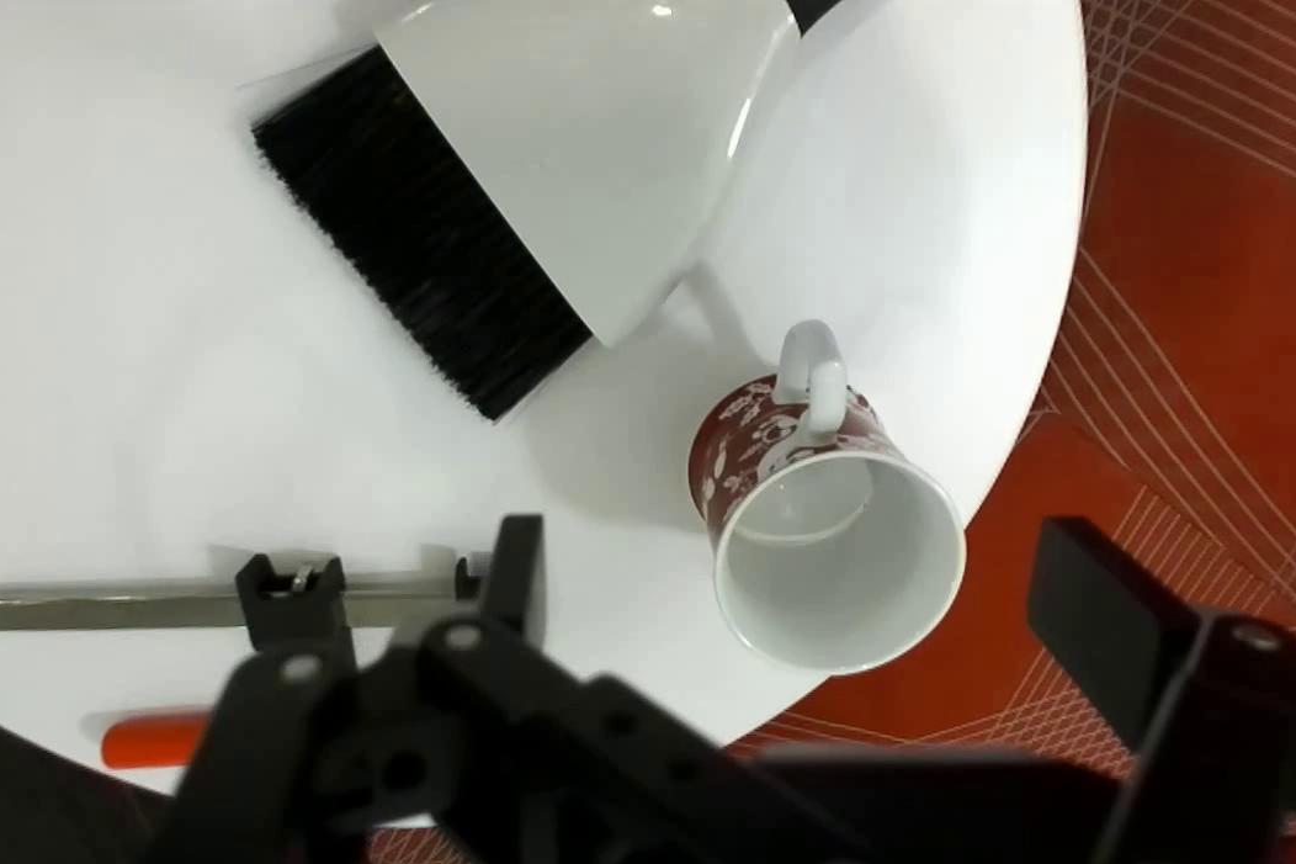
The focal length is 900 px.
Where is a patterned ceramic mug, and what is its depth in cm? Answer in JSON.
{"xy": [835, 528], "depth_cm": 42.3}
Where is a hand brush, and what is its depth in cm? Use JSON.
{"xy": [502, 158], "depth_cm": 33.3}
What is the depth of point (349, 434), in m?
0.400
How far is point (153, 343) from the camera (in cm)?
37.9
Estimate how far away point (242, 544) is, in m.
0.419
